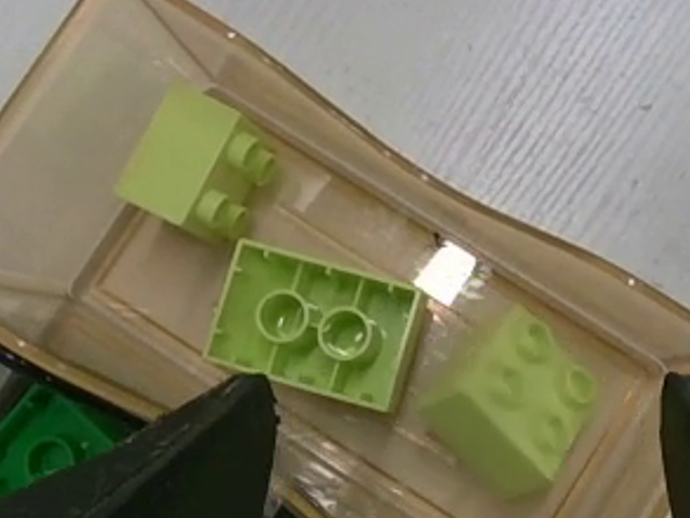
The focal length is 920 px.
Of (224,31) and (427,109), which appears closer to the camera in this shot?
(224,31)

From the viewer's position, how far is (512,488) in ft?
0.75

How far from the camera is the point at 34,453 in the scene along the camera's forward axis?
0.25 m

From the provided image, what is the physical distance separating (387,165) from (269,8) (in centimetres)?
7.5

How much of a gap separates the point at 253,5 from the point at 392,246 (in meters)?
0.08

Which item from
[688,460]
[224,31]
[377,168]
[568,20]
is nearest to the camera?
[688,460]

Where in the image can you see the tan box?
[620,493]

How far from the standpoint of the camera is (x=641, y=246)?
241 millimetres

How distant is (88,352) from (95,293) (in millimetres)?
19

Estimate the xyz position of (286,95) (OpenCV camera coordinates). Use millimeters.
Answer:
(-12, -36, 212)

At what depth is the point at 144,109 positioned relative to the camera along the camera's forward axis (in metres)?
0.24

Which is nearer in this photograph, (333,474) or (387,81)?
(333,474)

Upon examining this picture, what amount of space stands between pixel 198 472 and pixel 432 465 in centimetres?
13.4

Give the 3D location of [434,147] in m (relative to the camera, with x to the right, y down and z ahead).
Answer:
(0.025, -0.031, 0.255)

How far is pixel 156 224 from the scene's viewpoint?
10.39 inches

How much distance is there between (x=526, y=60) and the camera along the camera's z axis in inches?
9.98

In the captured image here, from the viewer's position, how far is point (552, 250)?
19.8 cm

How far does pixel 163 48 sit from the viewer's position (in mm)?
228
